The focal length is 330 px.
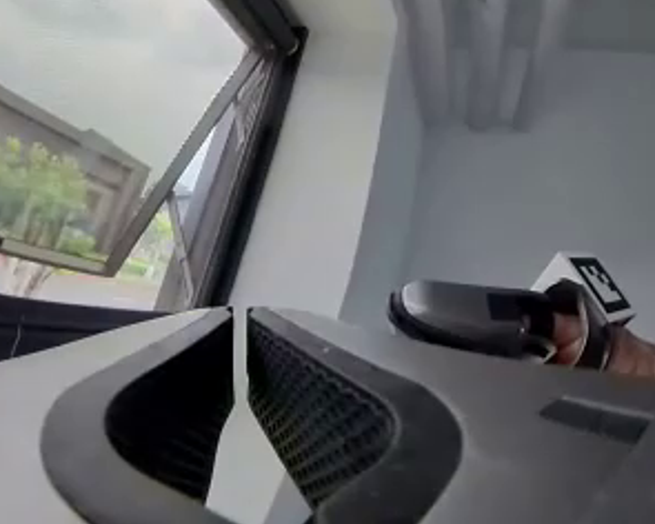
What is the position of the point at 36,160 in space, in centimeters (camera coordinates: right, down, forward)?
(-59.0, -17.1, 50.1)

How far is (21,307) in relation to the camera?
0.360 metres

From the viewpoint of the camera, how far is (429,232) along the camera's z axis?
5.388 ft

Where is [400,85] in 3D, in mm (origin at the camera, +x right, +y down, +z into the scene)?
(229, -478, 873)

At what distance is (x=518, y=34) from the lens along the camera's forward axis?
1114 mm

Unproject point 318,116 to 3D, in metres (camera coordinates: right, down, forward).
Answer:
(-0.011, -0.342, 0.757)

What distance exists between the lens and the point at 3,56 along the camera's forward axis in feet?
1.087

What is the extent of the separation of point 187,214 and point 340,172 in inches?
16.16

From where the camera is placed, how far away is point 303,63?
79.4 cm

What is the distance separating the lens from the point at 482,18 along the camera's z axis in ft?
2.894

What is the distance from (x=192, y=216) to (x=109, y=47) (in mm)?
464

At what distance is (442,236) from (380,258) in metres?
0.784

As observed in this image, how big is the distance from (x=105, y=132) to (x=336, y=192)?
54.0 cm

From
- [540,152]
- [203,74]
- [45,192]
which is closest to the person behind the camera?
[45,192]

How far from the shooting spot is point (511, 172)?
1549 mm

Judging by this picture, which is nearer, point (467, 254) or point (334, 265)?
point (334, 265)

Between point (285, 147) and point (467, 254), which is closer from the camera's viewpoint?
point (285, 147)

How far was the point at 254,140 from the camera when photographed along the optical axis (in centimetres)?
74.7

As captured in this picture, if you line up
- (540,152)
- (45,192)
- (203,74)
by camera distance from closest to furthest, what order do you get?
(45,192) → (203,74) → (540,152)

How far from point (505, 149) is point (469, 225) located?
41.0cm

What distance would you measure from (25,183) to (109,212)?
236 mm

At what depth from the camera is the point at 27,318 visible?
1.212 feet
